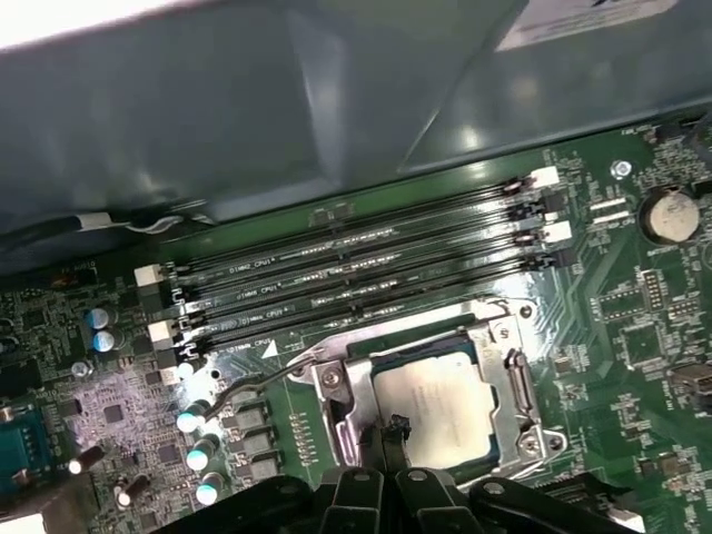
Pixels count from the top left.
### Is the spot at pixel (621, 73) more remote from the camera than the socket at (335, 417)?
no

### Compute the depth of the cpu at (439, 406) in camera coordinates. Report lengths in inches.
6.7 inches

### what's the real distance the cpu at (439, 406) to the socket at (335, 417)
Report lengths in inches.
1.6 inches

### Which object has the greater depth, the spot at pixel (171, 236) or the spot at pixel (549, 89)?
the spot at pixel (171, 236)

### How distant is the spot at pixel (94, 159) from the spot at pixel (481, 333)? Report lengths in inches.
5.5 inches

### Figure out whether the spot at pixel (481, 333) or the spot at pixel (94, 159) is nearer the camera.
the spot at pixel (94, 159)

### Tell me how far into the scene the spot at pixel (101, 300) sits, measured from the camera. Report lengths in inches.
6.8 inches

